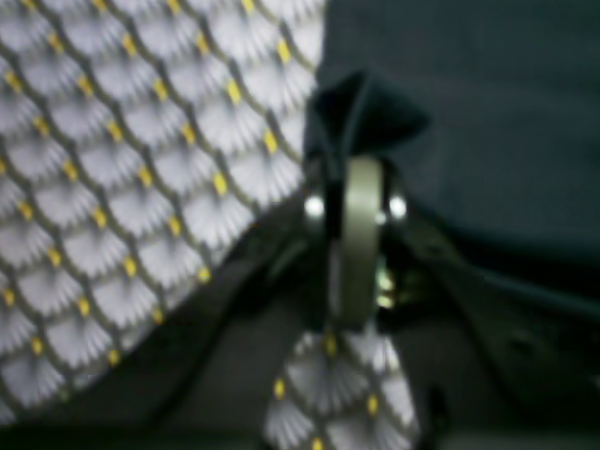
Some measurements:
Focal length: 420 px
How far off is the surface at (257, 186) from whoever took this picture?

around 18.4 centimetres

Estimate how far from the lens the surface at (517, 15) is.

around 16.0 centimetres

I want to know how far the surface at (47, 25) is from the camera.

around 21.9 centimetres

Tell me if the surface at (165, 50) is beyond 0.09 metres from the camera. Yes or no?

yes

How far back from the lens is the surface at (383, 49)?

around 17.3 centimetres

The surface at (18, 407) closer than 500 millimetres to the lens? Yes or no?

yes

